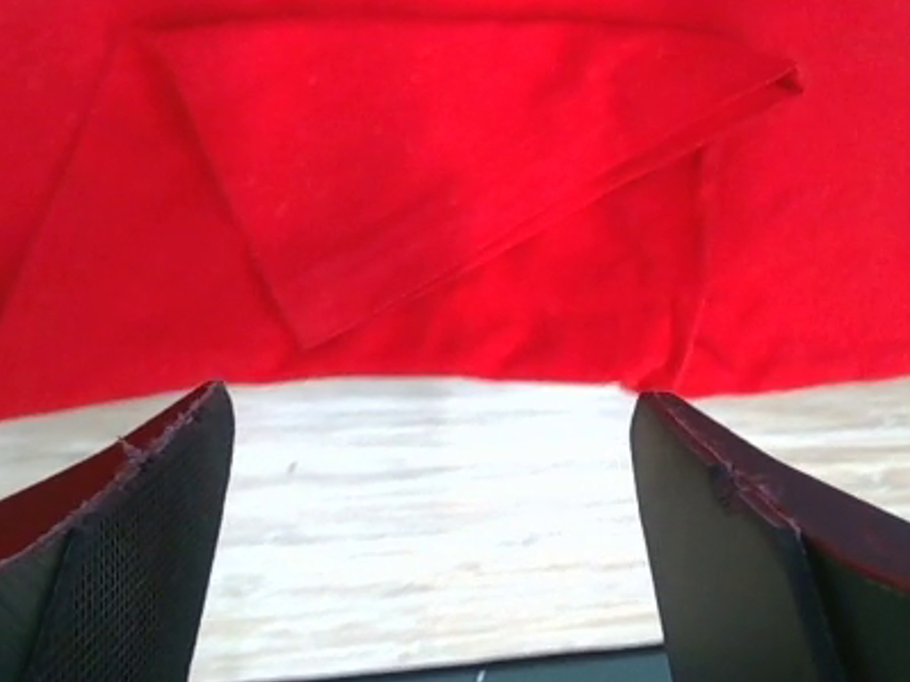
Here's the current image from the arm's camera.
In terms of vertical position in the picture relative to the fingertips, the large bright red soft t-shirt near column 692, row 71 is further up.
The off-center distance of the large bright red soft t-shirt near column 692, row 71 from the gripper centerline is 7.2 centimetres to the right.
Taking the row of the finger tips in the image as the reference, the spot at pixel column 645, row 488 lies below it.
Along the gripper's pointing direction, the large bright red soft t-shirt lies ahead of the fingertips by 13.3 centimetres.
